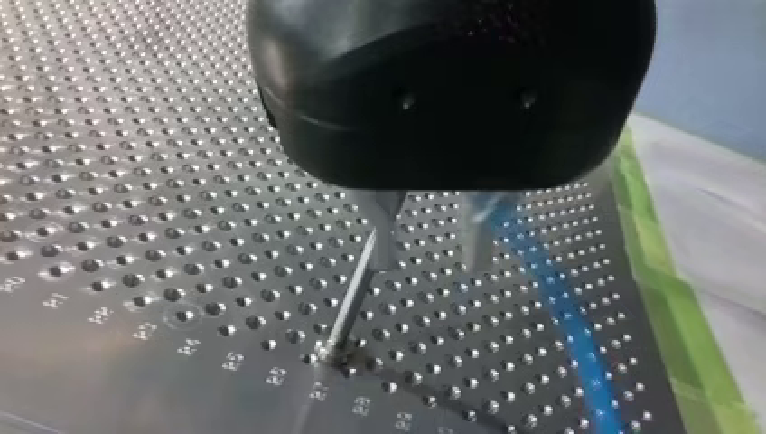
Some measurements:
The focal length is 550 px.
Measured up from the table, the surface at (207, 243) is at 0cm.
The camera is 20cm above the table.
